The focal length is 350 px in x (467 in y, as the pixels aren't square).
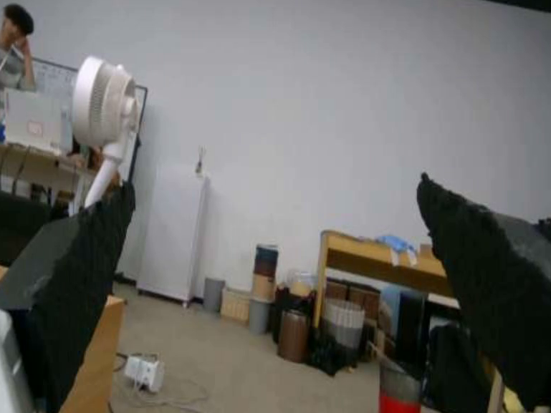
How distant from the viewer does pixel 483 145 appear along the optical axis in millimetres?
4112

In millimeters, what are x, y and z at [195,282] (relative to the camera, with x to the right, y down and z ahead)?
(-889, 619, 3775)

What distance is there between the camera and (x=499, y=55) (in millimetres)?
4231

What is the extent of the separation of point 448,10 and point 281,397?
401.0 cm

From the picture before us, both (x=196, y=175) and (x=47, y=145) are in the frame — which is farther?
(x=196, y=175)

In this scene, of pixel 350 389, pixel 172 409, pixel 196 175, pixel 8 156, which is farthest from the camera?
pixel 196 175

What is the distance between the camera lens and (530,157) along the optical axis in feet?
13.54

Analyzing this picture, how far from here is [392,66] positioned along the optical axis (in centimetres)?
415.0

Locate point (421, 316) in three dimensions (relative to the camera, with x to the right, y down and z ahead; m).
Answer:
(1.138, 0.648, 2.841)

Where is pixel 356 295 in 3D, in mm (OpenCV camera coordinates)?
(781, 649, 3500)

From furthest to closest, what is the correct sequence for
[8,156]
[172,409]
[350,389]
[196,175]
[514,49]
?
[514,49], [196,175], [350,389], [8,156], [172,409]

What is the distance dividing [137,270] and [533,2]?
5.16 meters

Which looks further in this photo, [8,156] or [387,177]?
[387,177]

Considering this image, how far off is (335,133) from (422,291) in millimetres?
1565

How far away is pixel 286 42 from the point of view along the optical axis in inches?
161.83

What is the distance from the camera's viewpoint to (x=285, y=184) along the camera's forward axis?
12.948 ft

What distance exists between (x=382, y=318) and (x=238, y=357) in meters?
1.71

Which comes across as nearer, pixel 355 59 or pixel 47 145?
pixel 47 145

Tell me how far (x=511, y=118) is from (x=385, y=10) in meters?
1.71

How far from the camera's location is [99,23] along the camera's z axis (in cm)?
398.4

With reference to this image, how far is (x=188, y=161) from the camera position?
3901mm

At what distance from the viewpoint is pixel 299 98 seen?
4052 mm

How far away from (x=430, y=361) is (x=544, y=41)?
3.53m
